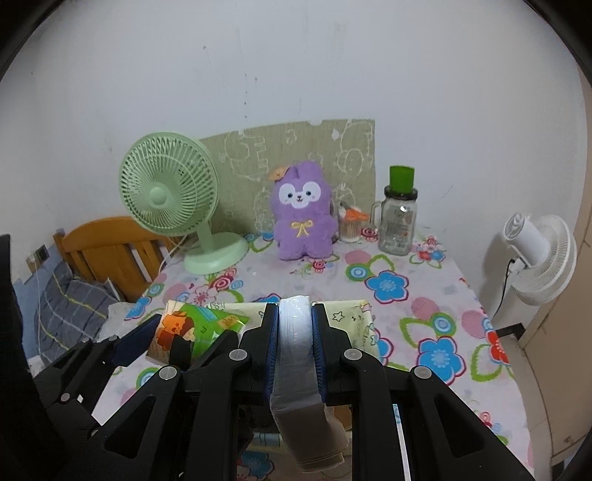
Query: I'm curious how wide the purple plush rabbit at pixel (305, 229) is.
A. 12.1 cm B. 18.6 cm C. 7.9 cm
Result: A
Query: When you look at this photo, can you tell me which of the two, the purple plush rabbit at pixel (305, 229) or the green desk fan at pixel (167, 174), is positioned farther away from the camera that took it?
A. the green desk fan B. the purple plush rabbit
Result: B
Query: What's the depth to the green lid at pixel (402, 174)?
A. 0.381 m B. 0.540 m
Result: A
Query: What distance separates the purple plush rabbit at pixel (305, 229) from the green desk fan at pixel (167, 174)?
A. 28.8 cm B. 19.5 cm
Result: A
